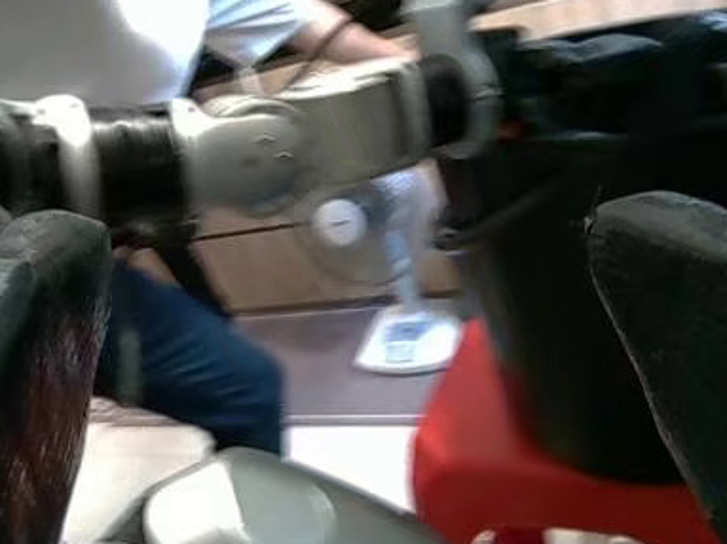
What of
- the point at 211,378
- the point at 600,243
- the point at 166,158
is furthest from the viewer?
the point at 211,378

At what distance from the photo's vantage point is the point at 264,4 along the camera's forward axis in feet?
3.194

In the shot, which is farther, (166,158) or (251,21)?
(251,21)

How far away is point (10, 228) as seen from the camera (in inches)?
3.37

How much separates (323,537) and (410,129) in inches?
7.49

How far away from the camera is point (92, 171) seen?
0.938 ft

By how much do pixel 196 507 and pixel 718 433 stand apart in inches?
12.24

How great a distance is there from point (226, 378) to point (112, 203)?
0.666 metres

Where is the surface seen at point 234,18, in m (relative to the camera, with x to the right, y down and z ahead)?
(-0.166, -0.326, 0.965)

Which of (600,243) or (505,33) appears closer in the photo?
(600,243)

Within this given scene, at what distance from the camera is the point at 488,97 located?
14.41 inches

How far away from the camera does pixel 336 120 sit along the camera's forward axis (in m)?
0.327

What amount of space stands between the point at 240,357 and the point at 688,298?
2.958 ft

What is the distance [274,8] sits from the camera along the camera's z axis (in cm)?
97.7

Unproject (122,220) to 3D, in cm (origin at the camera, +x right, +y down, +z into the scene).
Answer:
(-9.6, -2.0, 30.0)

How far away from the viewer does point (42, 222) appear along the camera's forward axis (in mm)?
88

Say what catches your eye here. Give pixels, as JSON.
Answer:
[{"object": "red stool", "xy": [515, 461]}, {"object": "small white fan", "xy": [372, 270]}]

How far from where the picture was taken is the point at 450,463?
2.055 feet
